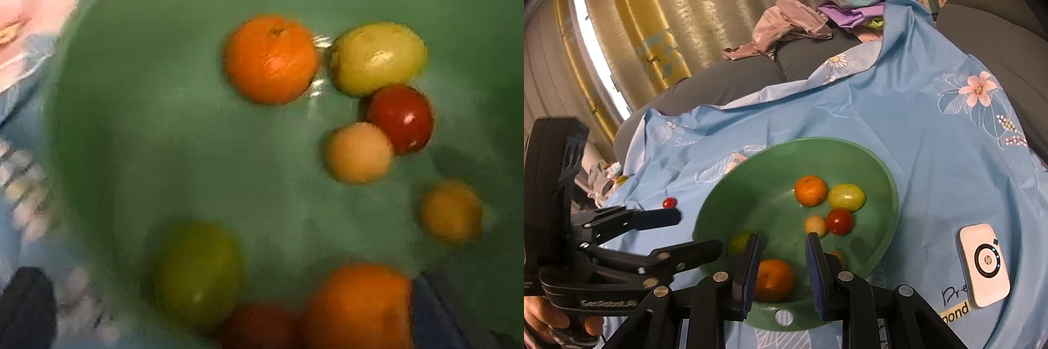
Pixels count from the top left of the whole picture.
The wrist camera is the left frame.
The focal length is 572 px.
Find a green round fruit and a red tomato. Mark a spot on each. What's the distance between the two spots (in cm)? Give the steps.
Green round fruit: pixel (198, 273), depth: about 19.0 cm
Red tomato: pixel (401, 117), depth: about 23.8 cm
Difference across the image: about 9.9 cm
Depth difference = 23.8 - 19.0 = 4.8 cm
Total distance = sqrt(difference across the image^2 + depth difference^2) = sqrt(9.9^2 + 4.8^2) = 11.0 cm
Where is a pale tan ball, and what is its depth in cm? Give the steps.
Pixel: (359, 152)
Edge pixels: (325, 165), (391, 143)
Apparent span = sqrt((391 - 325)^2 + (165 - 143)^2) = 70 px
Actual span: about 2.9 cm
Distance = focal length * actual span / apparent span = 572 * 2.9 / 70 = 23.7 cm
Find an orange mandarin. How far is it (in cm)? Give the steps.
Pixel: (271, 59)
Edge pixels: (228, 39), (312, 81)
Apparent span = sqrt((312 - 228)^2 + (81 - 39)^2) = 94 px
Actual span: about 4.2 cm
Distance = focal length * actual span / apparent span = 572 * 4.2 / 94 = 25.6 cm
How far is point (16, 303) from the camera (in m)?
0.092
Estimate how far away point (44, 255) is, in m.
0.189
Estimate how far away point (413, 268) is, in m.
0.223
